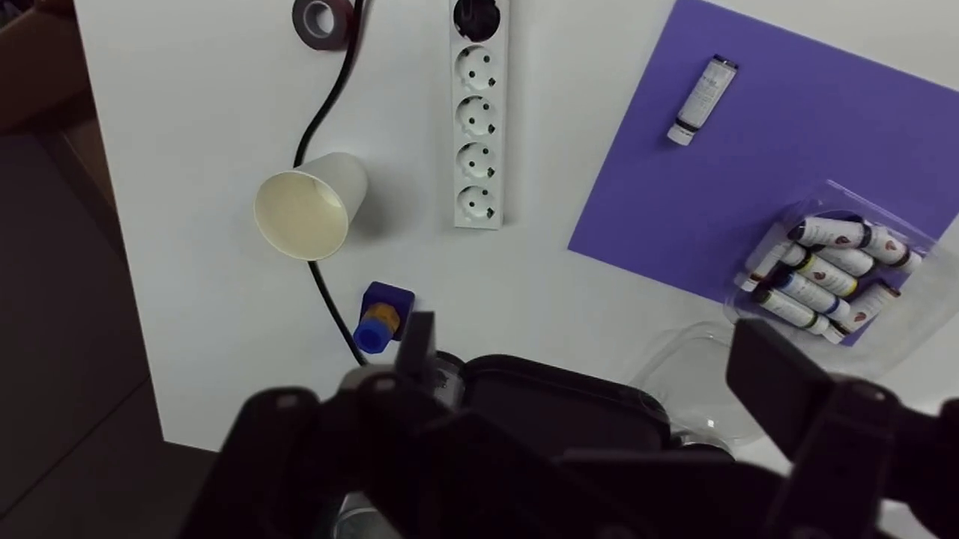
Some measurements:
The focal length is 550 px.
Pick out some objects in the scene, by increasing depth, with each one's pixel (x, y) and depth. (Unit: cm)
white power strip: [479, 28], 46.5 cm
purple paper sheet: [799, 113], 50.0 cm
white paper cup: [306, 212], 51.5 cm
blue pneumatic fitting: [386, 308], 62.6 cm
black plastic tray: [554, 411], 65.1 cm
clear plastic container: [687, 375], 65.6 cm
clear plastic lid: [687, 376], 65.7 cm

